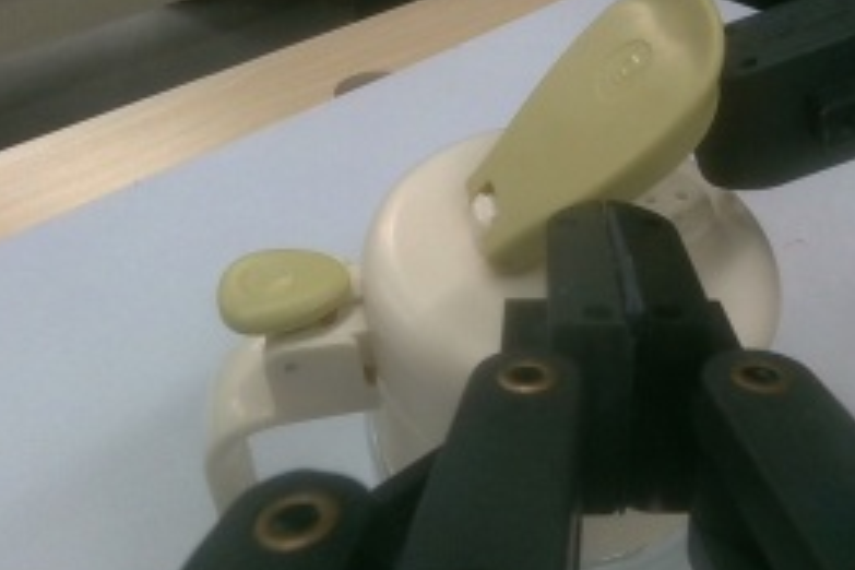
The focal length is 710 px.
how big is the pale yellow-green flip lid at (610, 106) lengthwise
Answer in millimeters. 52 mm
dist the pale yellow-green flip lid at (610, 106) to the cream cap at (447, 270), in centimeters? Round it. 3 cm
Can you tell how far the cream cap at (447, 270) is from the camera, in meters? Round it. 0.11 m
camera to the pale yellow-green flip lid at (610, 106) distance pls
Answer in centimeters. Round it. 10 cm
